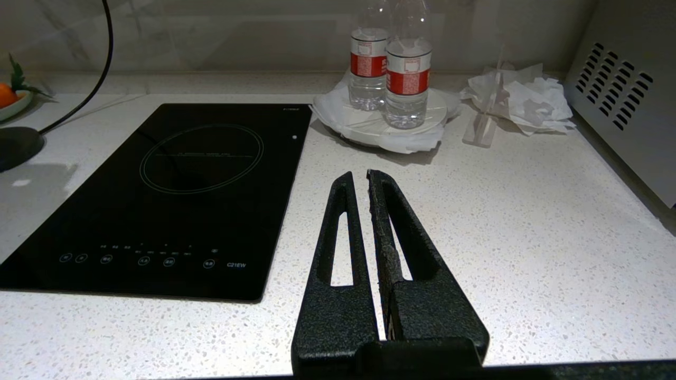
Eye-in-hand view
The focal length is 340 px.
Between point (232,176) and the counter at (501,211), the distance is 374 millimeters.
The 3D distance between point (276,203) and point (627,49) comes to 527 millimeters.
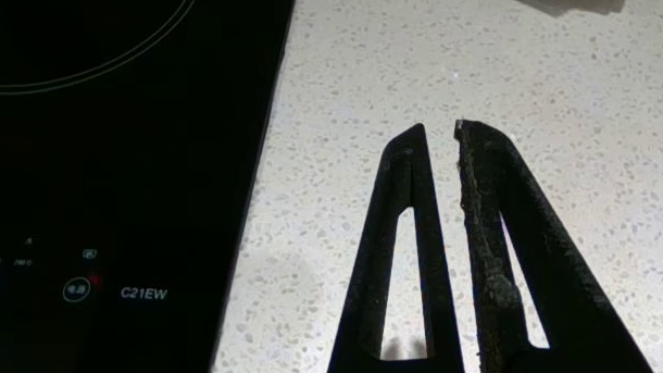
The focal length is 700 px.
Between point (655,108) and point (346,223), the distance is 181 millimeters.
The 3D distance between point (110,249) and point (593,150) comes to 245 millimeters.
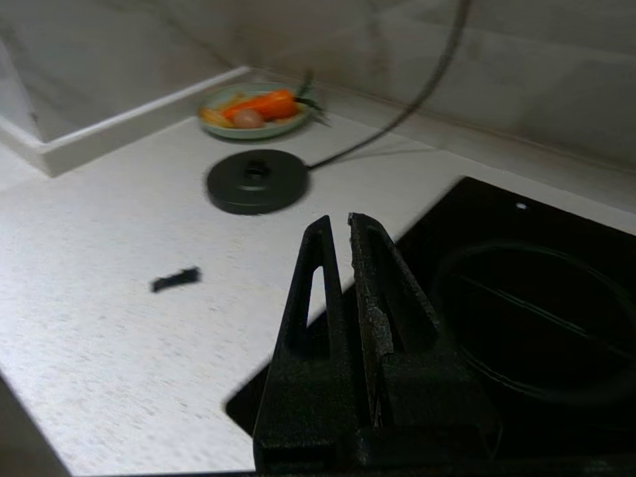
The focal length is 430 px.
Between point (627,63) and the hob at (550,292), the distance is 275 millimeters.
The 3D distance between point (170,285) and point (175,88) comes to 417 millimeters.
